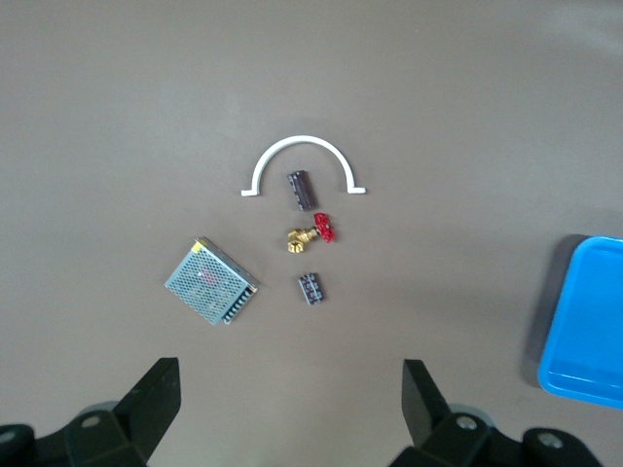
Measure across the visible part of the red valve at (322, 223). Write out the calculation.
Physical size ≈ 4.7 cm
Opposite edges: (318, 213), (329, 241)
Size in the image = √((329 − 318)² + (241 − 213)²) = 30 px
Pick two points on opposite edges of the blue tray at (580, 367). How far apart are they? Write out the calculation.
Physical size ≈ 25.4 cm
Opposite edges: (580, 243), (580, 400)
Size in the image = 400 − 243 = 157 px
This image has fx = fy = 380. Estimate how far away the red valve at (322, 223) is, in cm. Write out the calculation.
Depth = focal length × physical size ÷ size in the image = 380 × 4.7 ÷ 30 = 59.5 cm
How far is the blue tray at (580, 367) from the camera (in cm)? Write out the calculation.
Depth = focal length × physical size ÷ size in the image = 380 × 25.4 ÷ 157 = 61.5 cm
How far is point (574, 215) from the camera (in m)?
0.591
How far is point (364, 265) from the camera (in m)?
0.635
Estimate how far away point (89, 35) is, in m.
0.625
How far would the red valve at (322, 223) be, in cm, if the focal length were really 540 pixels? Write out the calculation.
Depth = focal length × physical size ÷ size in the image = 540 × 4.7 ÷ 30 = 84.6 cm
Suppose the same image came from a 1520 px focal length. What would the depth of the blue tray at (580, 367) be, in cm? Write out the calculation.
Depth = focal length × physical size ÷ size in the image = 1520 × 25.4 ÷ 157 = 245.9 cm
